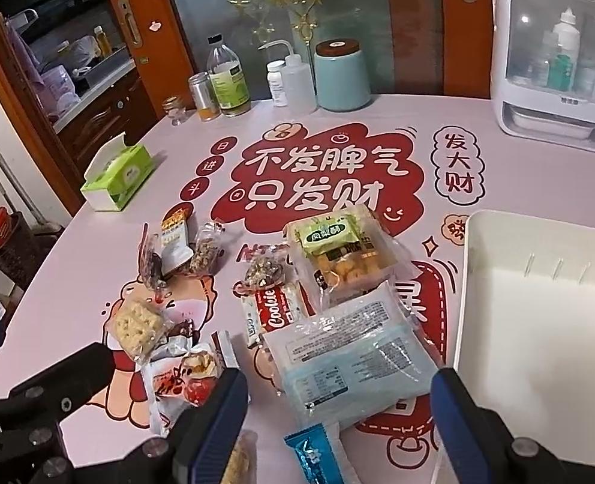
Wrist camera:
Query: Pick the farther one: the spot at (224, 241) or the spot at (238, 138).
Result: spot at (238, 138)
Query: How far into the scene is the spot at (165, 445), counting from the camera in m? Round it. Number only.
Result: 0.08
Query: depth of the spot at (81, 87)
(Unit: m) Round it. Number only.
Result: 1.42
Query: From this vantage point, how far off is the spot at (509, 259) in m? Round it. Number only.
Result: 0.37
